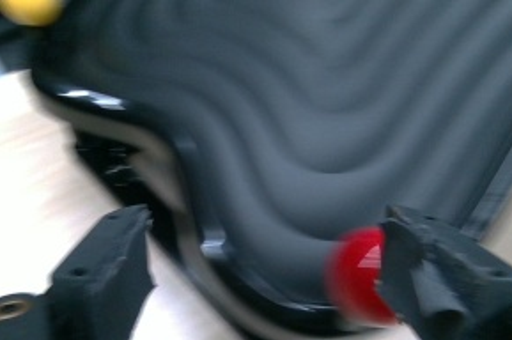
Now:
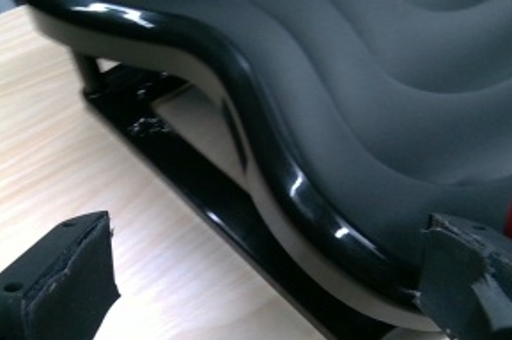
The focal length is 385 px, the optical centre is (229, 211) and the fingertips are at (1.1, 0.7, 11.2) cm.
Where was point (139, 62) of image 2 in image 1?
[115, 136]
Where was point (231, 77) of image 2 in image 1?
[183, 154]
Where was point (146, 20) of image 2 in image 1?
[118, 104]
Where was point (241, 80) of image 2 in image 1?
[191, 157]
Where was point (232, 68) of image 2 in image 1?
[184, 147]
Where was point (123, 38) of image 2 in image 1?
[102, 117]
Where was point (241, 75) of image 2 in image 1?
[191, 153]
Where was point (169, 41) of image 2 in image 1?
[136, 122]
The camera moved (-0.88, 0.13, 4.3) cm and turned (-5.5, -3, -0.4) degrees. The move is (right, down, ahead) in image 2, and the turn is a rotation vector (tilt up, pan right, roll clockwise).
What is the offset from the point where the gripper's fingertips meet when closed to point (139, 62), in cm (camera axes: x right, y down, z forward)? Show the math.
Same point in image 1: (115, 136)
Lens distortion: small
Corrected for the turn = (115, 136) rotated by (5.5, 3, 0.4) degrees = (135, 97)
Disparity in y = 97 - 62 = 35 px
Pixels from centre = 97 - 211 = -114 px
Depth = (focal length * move down - pixels from centre * move ahead) / disparity = (385 * 0.13 - (-114) * 4.3) / 35 = (50.05 - (-490.2)) / 35 = 540.25 / 35 = 15.4 cm
Right of the camera = (x - centre x) * depth / focal length = (139 - 229) * 15.4 / 385 = -3.6 cm
Down from the camera = (y - centre y) * depth / focal length = (62 - 211) * 15.4 / 385 = -6.0 cm
From the fingertips = (right, down, depth) - fingertips = (-3.6, -6.0, 15.4) - (1.1, 0.7, 11.2) = (-4.7, -6.7, 4.2) cm
Would the fingertips close on that exact spot? no
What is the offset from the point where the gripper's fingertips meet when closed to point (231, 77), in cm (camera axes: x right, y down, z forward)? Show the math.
Same point in image 1: (183, 154)
Lens distortion: small
Corrected for the turn = (183, 154) rotated by (5.5, 3, 0.4) degrees = (203, 116)
Disparity in y = 116 - 77 = 39 px
Pixels from centre = 116 - 211 = -95 px
Depth = (focal length * move down - pixels from centre * move ahead) / disparity = (385 * 0.13 - (-95) * 4.3) / 39 = (50.05 - (-408.5)) / 39 = 458.55 / 39 = 11.8 cm
Right of the camera = (x - centre x) * depth / focal length = (231 - 229) * 11.8 / 385 = 0.1 cm
Down from the camera = (y - centre y) * depth / focal length = (77 - 211) * 11.8 / 385 = -4.1 cm
From the fingertips = (right, down, depth) - fingertips = (0.1, -4.1, 11.8) - (1.1, 0.7, 11.2) = (-1.0, -4.8, 0.6) cm
Would the fingertips close on that exact spot? no
